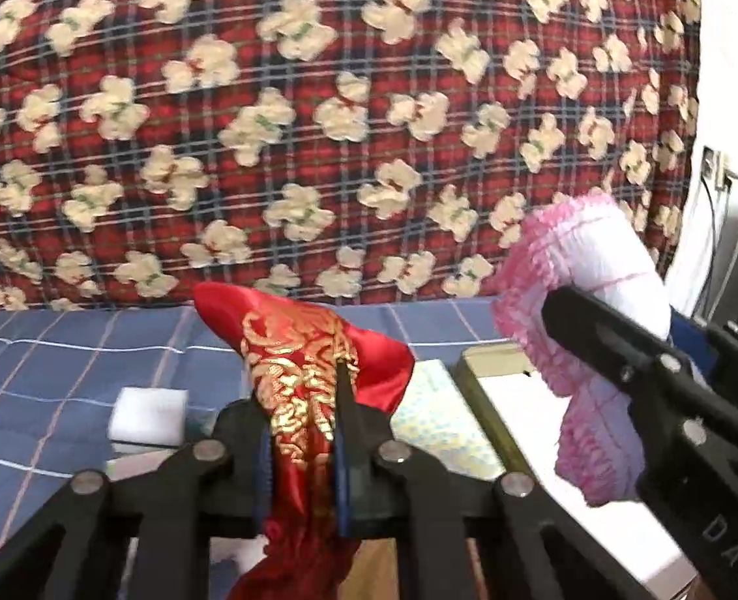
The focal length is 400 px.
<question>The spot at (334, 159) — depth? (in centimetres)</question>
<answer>41.9cm</answer>
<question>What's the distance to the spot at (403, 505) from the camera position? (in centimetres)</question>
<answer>7.2cm</answer>
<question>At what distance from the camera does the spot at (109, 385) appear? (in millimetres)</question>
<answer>323mm</answer>
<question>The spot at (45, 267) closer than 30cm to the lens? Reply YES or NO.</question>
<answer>NO</answer>
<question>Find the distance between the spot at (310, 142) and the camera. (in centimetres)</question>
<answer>40.1cm</answer>
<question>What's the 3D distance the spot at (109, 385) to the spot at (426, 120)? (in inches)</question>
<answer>17.6in</answer>
